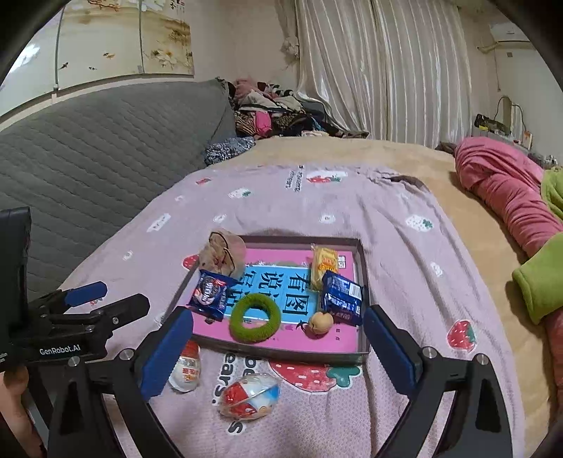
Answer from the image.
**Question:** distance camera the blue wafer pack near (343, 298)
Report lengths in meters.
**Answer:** The z-distance from the camera to the blue wafer pack near (343, 298) is 0.282 meters.

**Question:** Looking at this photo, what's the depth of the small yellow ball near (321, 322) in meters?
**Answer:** The small yellow ball near (321, 322) has a depth from the camera of 0.266 meters.

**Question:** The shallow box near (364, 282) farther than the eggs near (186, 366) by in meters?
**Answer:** How much farther the shallow box near (364, 282) is than the eggs near (186, 366) from the camera: 0.102 meters.

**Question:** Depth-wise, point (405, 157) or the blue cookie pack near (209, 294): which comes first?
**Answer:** Comparing how far point (405, 157) and the blue cookie pack near (209, 294) are from the camera, the nearer is the blue cookie pack near (209, 294).

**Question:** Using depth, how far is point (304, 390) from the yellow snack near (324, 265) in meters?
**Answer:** The vector from point (304, 390) to the yellow snack near (324, 265) has a length of 0.192 meters.

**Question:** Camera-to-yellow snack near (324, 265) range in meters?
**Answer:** The yellow snack near (324, 265) sits 0.339 meters from the camera.

